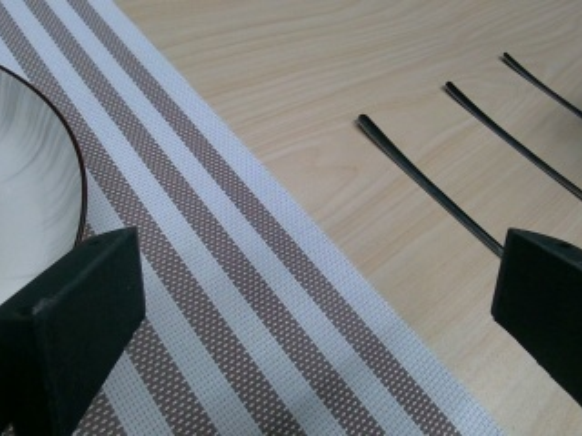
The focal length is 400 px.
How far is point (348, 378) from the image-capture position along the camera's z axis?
0.15 metres

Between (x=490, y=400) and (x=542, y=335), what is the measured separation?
0.298 feet

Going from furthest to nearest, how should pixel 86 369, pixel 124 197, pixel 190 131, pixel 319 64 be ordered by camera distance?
pixel 319 64, pixel 190 131, pixel 124 197, pixel 86 369

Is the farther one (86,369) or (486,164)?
(486,164)

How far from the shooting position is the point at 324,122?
0.23 m

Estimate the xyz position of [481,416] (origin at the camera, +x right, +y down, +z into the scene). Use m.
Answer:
(0.072, 0.075, 0.149)

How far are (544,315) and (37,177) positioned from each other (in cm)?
16.8

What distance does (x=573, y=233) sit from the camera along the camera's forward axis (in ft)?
0.72

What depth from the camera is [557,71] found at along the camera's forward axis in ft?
1.09

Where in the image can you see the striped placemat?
(244, 227)

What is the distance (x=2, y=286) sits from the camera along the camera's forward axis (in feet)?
0.43

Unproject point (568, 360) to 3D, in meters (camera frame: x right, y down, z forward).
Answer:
(0.052, 0.027, 0.075)

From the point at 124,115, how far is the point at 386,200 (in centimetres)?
14.0

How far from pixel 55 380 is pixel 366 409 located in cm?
11.2

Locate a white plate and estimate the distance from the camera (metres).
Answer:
(17,191), 0.150 metres

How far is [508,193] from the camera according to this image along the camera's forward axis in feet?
0.75

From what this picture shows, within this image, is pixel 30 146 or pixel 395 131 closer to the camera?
pixel 30 146

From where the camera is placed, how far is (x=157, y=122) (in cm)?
20.1

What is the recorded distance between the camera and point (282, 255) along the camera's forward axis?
0.562 ft
